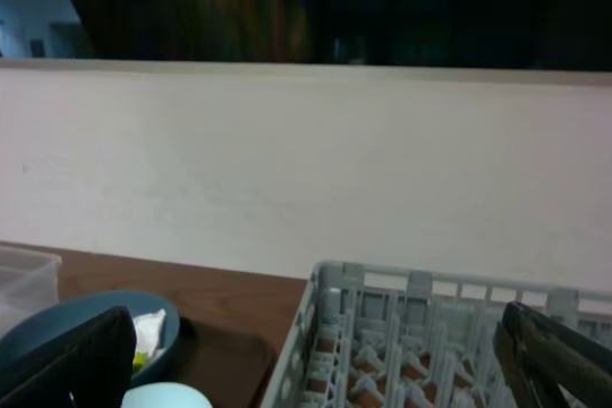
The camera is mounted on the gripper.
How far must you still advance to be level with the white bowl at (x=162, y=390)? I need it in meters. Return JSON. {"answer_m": 0.183}
